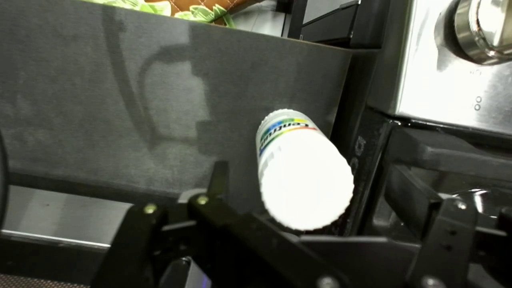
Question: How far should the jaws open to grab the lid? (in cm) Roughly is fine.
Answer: 5 cm

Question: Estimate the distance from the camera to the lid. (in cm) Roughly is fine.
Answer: 17 cm

